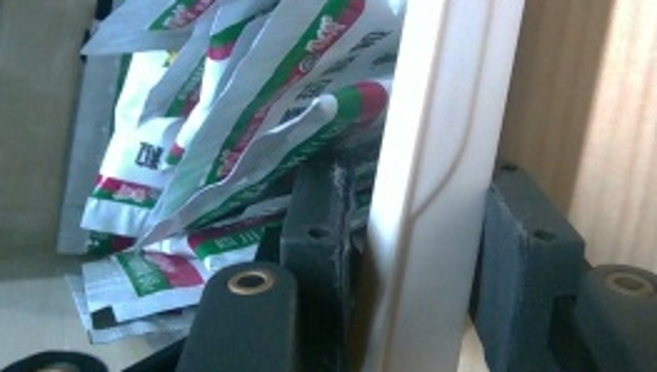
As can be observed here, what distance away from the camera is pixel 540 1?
0.136 metres

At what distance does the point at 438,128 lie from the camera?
0.083 metres

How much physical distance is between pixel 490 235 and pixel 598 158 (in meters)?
0.046

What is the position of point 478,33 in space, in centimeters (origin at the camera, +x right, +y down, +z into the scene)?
(2.4, -2.4, 8.4)

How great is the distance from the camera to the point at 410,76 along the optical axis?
84 mm

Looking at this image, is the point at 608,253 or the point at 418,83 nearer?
the point at 418,83

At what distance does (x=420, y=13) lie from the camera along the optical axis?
0.084m

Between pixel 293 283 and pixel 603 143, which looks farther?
pixel 603 143

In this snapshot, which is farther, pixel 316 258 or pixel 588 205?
pixel 588 205

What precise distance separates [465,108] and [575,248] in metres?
0.027

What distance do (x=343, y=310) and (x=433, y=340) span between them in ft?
0.058

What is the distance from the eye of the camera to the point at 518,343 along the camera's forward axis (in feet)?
0.246

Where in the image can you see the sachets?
(241, 86)

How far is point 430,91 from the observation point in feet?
0.270

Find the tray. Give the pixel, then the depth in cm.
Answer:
[440,193], 8.5 cm

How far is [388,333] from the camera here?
84 mm

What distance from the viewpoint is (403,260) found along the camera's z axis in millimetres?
84

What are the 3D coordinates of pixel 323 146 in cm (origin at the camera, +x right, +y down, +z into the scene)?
(-0.1, -0.8, 10.9)
